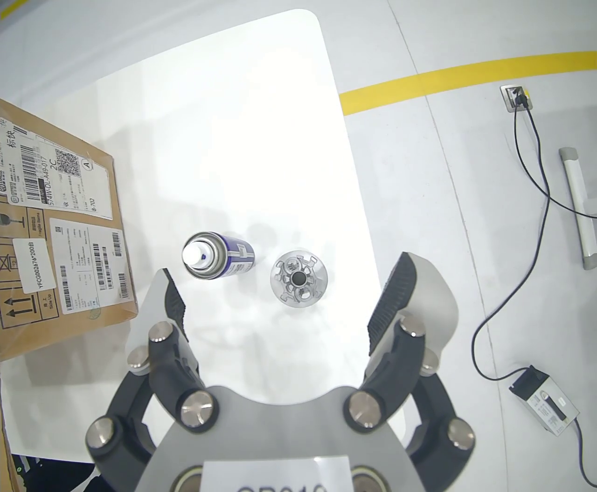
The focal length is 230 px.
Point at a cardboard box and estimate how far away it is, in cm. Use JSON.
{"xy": [65, 272], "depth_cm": 22.8}
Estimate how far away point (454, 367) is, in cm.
80.2
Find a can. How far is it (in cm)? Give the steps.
Position in the image: (210, 255)
Endpoints: (218, 233), (218, 277)
Span in the image = 277 - 233 = 44 px
True span ~ 3.9 cm
Depth = focal length * true span / span in the image = 230 * 3.9 / 44 = 20.4 cm
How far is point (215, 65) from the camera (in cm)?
29.7
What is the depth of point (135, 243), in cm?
31.4
